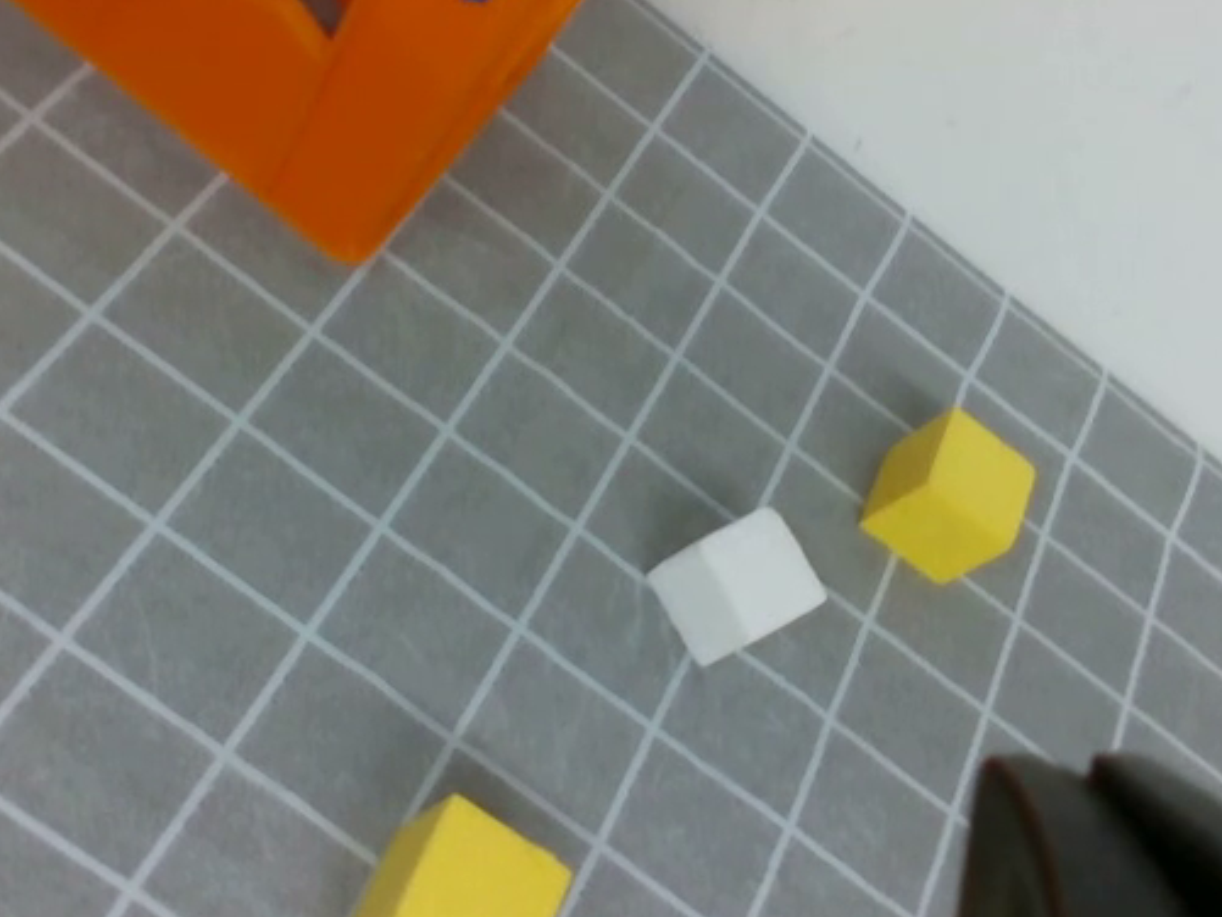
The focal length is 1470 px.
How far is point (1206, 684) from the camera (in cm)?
53.0
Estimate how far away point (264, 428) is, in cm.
40.7
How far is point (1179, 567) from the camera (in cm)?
55.0
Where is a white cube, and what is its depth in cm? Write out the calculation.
Position in the image: (740, 584)
Opposite edges: (674, 621), (800, 551)
Size in the image = √((800 − 674)² + (621 − 551)²) = 144 px
Real size ≈ 4.2 cm
Depth = focal length × real size ÷ size in the image = 1470 × 4.2 ÷ 144 = 42.9 cm
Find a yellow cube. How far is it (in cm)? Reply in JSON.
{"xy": [457, 913], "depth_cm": 33.5}
